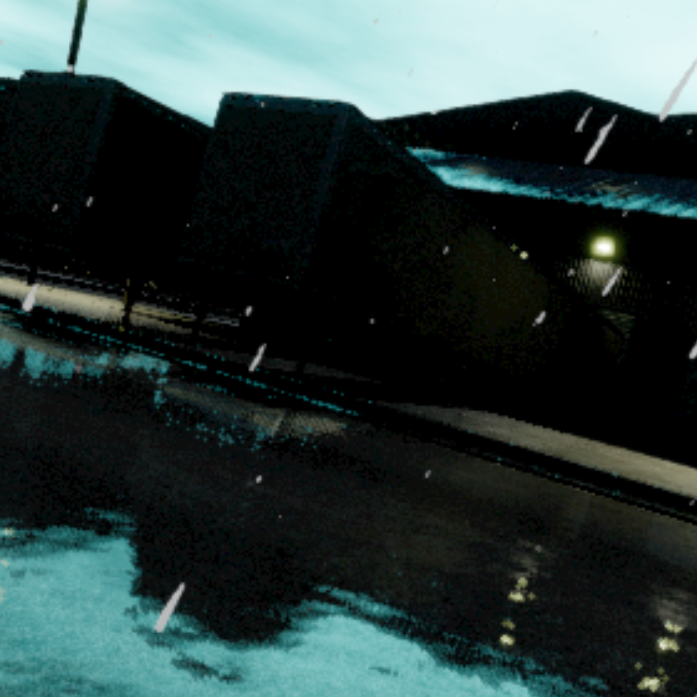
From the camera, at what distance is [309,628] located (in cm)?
385

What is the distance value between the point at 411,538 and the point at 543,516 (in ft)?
8.39

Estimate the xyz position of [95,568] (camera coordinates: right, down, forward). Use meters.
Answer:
(-1.23, 1.13, 4.15)

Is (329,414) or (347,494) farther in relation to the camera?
(329,414)

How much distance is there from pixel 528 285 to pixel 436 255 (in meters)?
4.19

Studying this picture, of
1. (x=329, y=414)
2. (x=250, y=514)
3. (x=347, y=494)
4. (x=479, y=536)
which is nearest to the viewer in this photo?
(x=250, y=514)

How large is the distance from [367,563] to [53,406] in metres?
4.54

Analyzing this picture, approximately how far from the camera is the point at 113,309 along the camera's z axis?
80.7 feet

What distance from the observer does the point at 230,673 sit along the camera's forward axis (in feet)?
10.6

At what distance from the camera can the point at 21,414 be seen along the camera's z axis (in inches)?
304

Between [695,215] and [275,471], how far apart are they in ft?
48.0

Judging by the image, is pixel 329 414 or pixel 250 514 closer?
pixel 250 514

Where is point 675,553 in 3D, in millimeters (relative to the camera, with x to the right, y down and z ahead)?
(3304, 2076, 7439)

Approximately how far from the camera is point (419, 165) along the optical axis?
14.0 m

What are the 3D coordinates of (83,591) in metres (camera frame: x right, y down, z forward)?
(-1.19, 1.15, 3.83)

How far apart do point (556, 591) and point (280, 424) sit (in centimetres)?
581

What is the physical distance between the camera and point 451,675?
3564mm

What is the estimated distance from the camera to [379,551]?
5.46m

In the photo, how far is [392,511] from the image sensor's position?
679 centimetres

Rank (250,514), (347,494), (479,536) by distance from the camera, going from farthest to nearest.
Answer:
(347,494) → (479,536) → (250,514)

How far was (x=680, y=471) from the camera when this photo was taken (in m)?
13.6

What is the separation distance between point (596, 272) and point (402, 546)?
2151 centimetres
